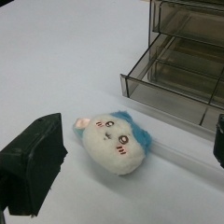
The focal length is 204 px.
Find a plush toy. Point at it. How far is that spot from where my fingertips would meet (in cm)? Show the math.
Where the fingertips would meet: pixel (136, 123), depth ≈ 11.2 cm
Plush toy: pixel (116, 143), depth ≈ 17.1 cm
Forward = object depth - fingertip depth = 17.1 - 11.2 = 5.9 cm
Right of the fingertips ≈ -1.3 cm
Down from the fingertips ≈ 2.0 cm
Straight-line distance = sqrt(forward^2 + right^2 + down^2) = sqrt(5.9^2 + (-1.3)^2 + 2.0^2) = 6.4 cm
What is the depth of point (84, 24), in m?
0.377
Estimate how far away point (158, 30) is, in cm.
20.7
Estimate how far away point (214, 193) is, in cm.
17.1
